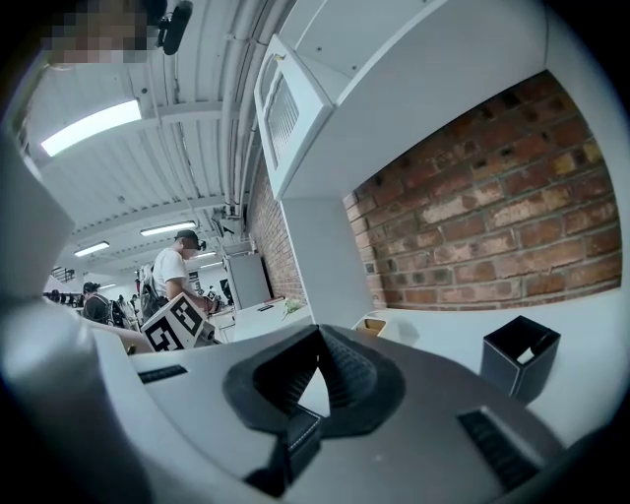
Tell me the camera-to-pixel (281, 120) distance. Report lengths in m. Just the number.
0.30

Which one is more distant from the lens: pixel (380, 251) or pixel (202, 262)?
pixel (202, 262)

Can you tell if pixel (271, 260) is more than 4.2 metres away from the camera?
no

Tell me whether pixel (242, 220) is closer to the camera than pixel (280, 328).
no

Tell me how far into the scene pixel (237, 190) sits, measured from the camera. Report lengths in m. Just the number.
2.02

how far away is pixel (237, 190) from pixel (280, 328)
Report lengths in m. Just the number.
2.09

